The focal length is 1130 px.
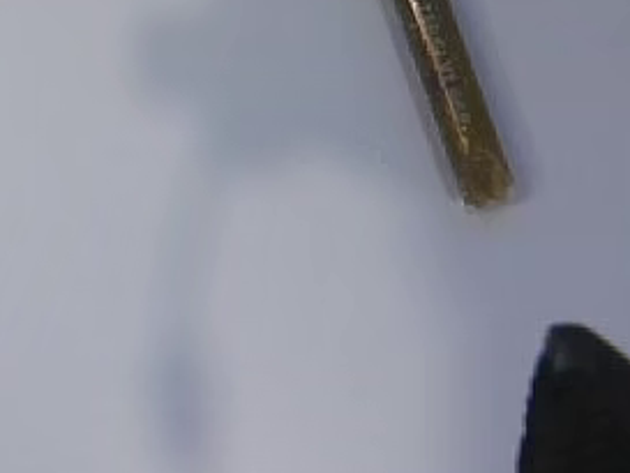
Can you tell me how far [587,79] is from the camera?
1.019 feet

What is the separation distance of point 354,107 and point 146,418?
0.338ft

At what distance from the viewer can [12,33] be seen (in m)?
0.315

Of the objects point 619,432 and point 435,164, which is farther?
point 435,164

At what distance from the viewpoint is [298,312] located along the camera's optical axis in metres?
0.314

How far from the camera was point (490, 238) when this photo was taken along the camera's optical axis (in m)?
0.312

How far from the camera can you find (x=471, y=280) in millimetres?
313

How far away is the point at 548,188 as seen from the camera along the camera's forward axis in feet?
1.022

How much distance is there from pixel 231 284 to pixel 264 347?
0.019 metres

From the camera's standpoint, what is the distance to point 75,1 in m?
0.314

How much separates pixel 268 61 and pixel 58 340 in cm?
9.7

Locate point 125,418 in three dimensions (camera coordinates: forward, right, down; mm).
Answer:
(316, -52, 50)

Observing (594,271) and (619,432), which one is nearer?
(619,432)

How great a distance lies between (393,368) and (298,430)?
0.031 m

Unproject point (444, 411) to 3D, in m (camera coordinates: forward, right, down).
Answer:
(0.314, 0.034, 0.047)

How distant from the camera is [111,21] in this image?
0.314m

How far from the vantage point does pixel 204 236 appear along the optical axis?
0.314 m

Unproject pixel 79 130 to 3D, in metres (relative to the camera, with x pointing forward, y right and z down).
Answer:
(0.315, -0.066, -0.030)

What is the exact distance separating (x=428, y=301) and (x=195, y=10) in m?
0.103

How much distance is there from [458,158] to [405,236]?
0.088 feet
